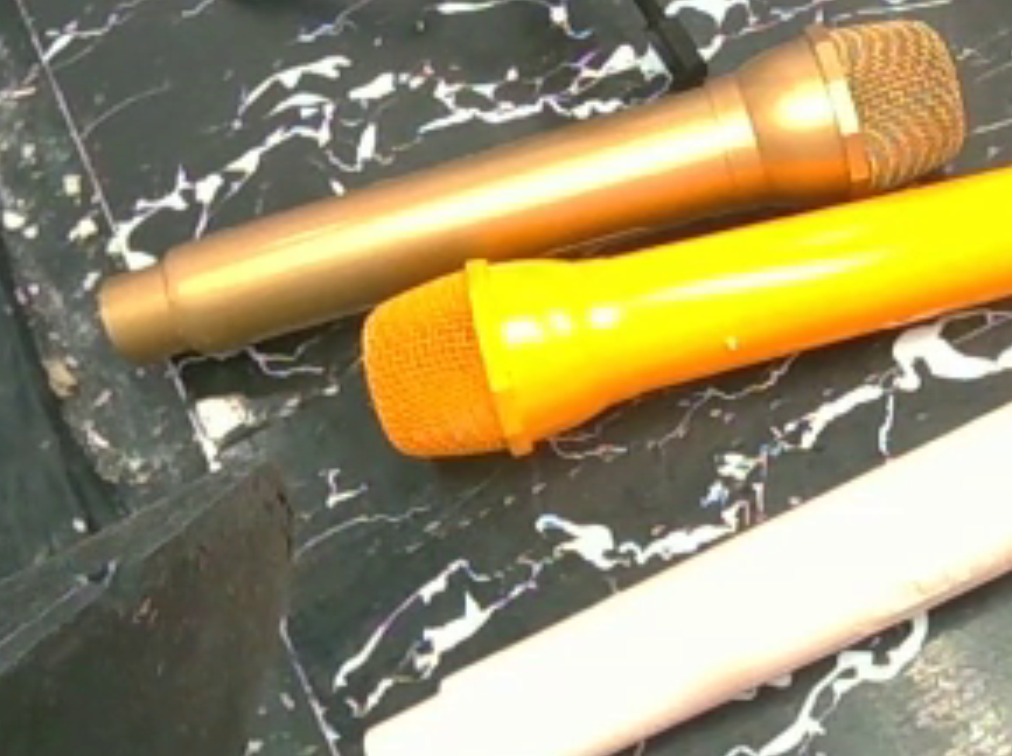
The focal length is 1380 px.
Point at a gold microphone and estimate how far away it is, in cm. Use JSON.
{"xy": [849, 110], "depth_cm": 34.7}
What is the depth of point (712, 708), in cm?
32.5
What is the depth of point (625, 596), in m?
0.313
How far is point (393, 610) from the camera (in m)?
0.345
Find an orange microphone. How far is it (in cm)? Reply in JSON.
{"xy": [498, 355], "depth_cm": 32.2}
